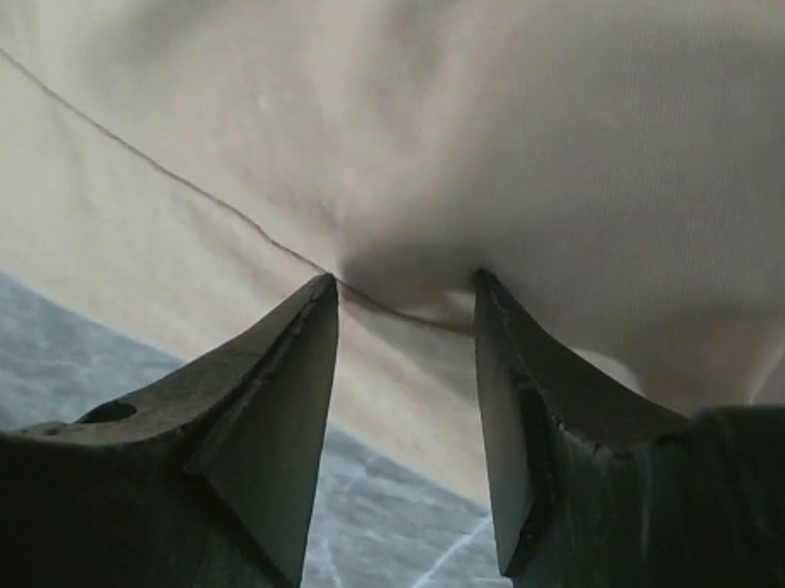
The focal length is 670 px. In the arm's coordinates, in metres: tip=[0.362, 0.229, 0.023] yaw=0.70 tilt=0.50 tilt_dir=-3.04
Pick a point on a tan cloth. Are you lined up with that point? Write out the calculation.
Tan cloth: at (551, 26)
Spot straight below the gripper: (419, 271)
Error right in the picture ≈ 0.024 m
Error up in the picture ≈ 0.061 m
Picture right, in the arm's axes = (cos(yaw), sin(yaw)) = (cos(0.70), sin(0.70)) = (0.765, 0.644)
Picture up, in the arm's axes = (-sin(yaw), cos(yaw)) = (-0.644, 0.765)
Move = error right × picture right + error up × picture up = 0.024 × (0.765, 0.644) + 0.061 × (-0.644, 0.765) = (-0.021, 0.062) m
Goal = tip + move = (0.362, 0.229) + (-0.021, 0.062) = (0.341, 0.291) m
Distance to move = √((-0.021)² + 0.062²) = 0.065 m
Lined up (within 0.02 m)? 0.065 ≥ 0.02, so no
